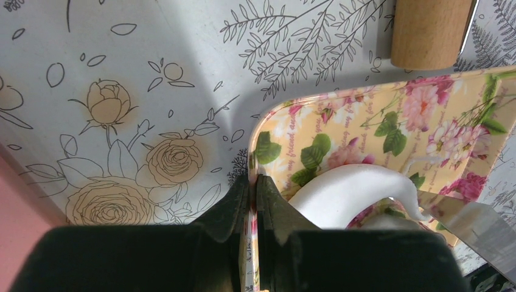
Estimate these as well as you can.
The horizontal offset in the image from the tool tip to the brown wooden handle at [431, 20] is 8.0 centimeters right.
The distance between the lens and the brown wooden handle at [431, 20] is 11.7 centimeters.
